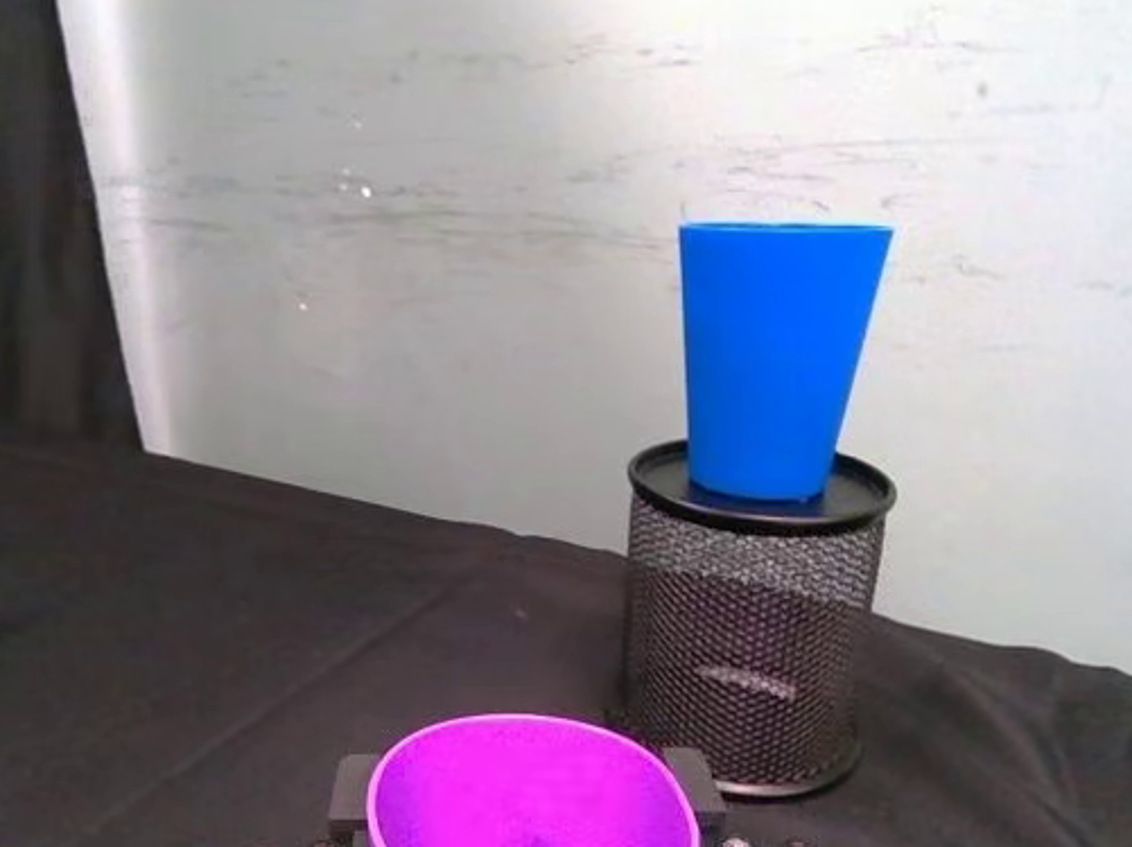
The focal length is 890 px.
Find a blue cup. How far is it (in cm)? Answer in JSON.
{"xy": [778, 294], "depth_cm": 25.0}
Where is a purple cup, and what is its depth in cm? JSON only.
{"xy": [536, 841], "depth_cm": 16.7}
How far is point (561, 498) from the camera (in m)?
0.831
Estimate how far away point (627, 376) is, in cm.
76.1
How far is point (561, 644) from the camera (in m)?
0.382
